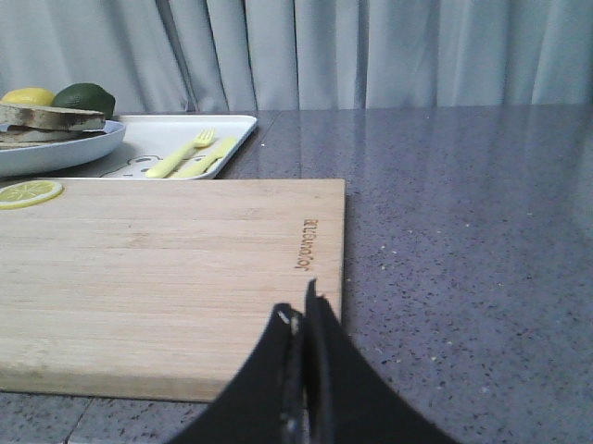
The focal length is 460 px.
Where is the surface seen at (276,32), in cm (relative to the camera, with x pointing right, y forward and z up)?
(-2.6, 70.9, 27.6)

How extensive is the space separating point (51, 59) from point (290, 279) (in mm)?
709

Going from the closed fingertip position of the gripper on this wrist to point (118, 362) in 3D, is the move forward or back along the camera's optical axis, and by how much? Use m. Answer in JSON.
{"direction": "forward", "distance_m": 0.096}

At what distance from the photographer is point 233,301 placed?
249mm

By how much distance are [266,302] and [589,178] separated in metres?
0.351

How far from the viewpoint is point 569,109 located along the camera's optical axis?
0.667 metres

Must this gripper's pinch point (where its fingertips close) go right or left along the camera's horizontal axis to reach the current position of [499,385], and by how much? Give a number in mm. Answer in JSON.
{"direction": "right", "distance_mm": 90}

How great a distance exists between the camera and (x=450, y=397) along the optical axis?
20.3cm

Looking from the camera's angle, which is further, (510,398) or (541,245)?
(541,245)

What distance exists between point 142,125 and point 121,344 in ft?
1.699

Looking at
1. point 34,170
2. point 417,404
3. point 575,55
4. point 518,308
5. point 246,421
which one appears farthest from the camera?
point 575,55

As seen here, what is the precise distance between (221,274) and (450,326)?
13.2 centimetres

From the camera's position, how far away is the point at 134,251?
30.5cm

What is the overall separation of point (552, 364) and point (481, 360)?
0.105ft

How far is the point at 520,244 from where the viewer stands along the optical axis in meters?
0.322

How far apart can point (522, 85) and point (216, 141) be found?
1.531 ft

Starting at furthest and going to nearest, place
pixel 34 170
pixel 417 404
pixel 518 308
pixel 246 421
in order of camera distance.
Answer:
pixel 34 170
pixel 518 308
pixel 417 404
pixel 246 421

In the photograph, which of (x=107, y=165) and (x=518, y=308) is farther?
(x=107, y=165)

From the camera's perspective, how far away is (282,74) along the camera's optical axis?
0.737 meters

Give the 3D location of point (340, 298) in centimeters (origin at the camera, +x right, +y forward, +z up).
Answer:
(2.5, 24.6, -4.7)

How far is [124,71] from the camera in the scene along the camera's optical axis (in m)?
0.762

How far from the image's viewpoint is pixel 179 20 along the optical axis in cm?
71.4

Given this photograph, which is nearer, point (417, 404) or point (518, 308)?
point (417, 404)

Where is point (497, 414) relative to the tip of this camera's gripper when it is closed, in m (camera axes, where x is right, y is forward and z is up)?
(0.083, 0.077, -0.054)

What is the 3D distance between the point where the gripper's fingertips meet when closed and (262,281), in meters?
0.150

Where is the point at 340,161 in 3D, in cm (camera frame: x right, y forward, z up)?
(5.3, 51.0, 5.6)

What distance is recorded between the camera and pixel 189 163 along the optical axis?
511 millimetres
